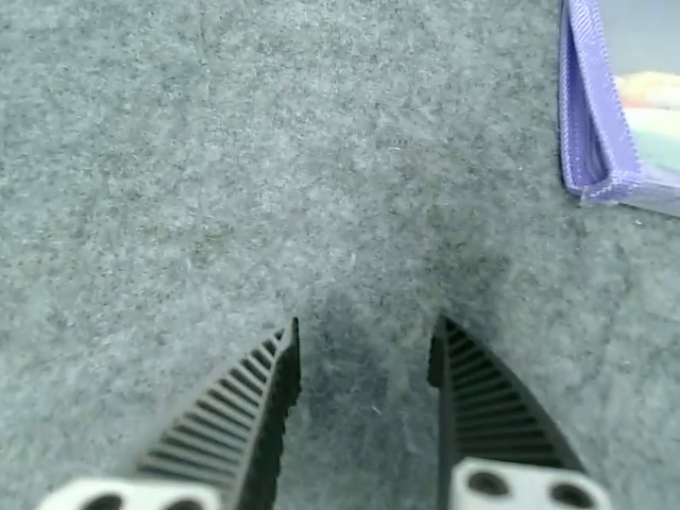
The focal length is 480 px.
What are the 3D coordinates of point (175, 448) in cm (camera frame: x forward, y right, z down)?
(8.6, -2.9, 3.5)

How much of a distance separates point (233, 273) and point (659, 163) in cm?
16.8

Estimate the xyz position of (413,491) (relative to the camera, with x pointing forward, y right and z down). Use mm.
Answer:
(146, 23, 71)

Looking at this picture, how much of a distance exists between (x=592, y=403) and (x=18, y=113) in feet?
0.72

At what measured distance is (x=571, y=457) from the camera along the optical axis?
0.08m

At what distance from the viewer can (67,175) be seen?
6.45 inches

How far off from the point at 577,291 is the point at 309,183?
10.3 centimetres

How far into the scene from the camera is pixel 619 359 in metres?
0.17

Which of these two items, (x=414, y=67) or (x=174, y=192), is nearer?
(x=174, y=192)

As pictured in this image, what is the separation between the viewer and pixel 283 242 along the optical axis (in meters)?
0.17

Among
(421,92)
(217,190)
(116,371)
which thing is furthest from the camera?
(421,92)

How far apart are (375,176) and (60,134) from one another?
0.11 meters

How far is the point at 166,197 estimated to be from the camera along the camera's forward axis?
0.543ft

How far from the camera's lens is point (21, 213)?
15.8cm

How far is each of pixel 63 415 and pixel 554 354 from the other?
15.6 cm

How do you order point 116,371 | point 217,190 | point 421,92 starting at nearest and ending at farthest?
point 116,371 → point 217,190 → point 421,92

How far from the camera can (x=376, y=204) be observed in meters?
0.17

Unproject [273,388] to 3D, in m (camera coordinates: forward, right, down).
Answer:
(0.104, -0.014, 0.029)

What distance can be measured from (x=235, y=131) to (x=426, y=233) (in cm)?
7.9

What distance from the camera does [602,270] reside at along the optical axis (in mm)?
175

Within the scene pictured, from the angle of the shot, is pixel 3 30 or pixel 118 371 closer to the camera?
pixel 118 371

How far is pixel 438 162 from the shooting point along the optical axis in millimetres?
181
